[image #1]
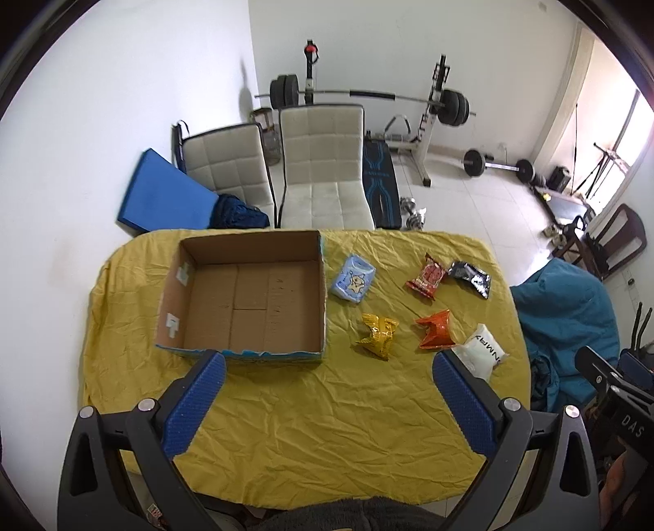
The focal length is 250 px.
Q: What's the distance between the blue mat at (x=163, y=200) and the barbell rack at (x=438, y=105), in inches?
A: Approx. 75.9 inches.
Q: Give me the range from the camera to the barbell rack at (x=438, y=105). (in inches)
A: Approx. 57.3 inches.
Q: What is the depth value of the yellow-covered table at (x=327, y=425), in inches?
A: Approx. 16.7 inches.
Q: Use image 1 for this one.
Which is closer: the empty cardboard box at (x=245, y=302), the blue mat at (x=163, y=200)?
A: The empty cardboard box.
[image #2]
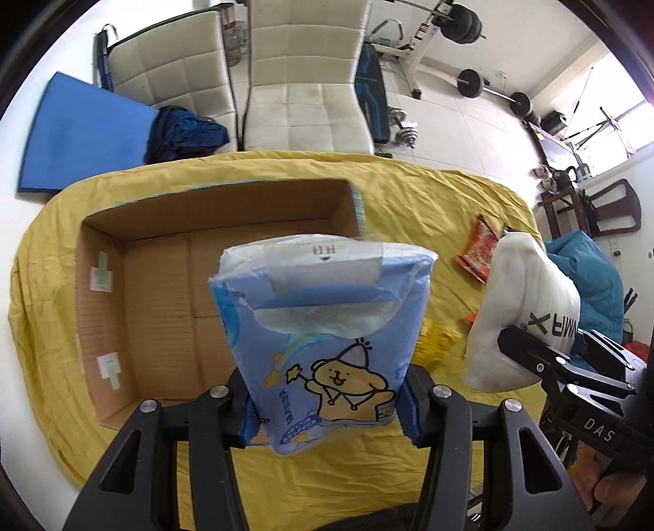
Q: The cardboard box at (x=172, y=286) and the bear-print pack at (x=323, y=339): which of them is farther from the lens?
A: The cardboard box.
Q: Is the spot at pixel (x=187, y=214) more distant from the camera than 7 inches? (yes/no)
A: Yes.
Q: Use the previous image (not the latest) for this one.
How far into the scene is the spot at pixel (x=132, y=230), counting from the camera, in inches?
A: Approx. 26.2 inches.
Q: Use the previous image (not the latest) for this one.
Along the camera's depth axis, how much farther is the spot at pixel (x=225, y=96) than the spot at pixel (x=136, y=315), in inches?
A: Approx. 26.4 inches.
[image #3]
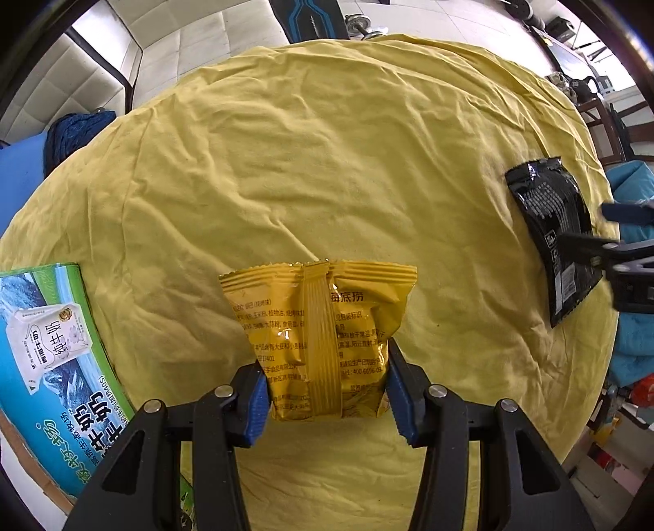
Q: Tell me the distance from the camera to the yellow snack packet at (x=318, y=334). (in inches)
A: Approx. 3.5 inches.
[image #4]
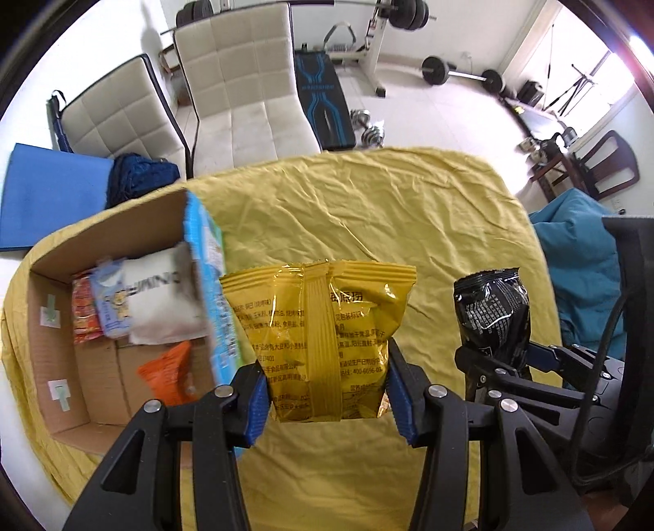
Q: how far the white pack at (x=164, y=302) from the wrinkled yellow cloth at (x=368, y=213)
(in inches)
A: Approx. 10.8 inches.
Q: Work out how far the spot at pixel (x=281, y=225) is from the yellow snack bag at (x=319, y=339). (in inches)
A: Approx. 9.6 inches.
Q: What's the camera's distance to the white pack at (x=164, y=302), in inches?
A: Approx. 8.6 inches.
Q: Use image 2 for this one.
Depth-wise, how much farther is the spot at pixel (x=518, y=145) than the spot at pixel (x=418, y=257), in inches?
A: Approx. 58.1 inches.
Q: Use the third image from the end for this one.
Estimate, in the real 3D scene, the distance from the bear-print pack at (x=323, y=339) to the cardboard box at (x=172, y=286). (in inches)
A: Approx. 12.2 inches.
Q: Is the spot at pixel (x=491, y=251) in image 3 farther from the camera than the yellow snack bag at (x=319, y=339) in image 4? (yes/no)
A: Yes.
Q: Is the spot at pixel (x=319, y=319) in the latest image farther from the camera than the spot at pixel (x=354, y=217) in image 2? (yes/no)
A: No.
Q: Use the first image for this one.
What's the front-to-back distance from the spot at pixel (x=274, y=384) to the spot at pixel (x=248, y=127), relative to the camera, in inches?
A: Approx. 15.1 inches.
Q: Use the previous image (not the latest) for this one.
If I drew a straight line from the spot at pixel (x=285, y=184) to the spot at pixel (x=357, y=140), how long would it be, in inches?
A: Approx. 1.8 inches.
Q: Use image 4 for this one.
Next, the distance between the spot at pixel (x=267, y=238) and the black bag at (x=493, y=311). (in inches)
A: Approx. 10.2 inches.
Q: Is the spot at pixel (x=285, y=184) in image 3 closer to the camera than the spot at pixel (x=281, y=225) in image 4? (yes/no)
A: Yes.
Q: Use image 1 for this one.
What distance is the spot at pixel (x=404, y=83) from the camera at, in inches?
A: Approx. 61.4 inches.
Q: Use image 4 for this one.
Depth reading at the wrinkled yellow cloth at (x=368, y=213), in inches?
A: Approx. 12.9 inches.
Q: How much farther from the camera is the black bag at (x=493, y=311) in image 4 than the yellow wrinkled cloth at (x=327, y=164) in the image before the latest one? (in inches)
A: 1.0 inches.
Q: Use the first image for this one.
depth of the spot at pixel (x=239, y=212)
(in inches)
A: Approx. 40.6 inches.
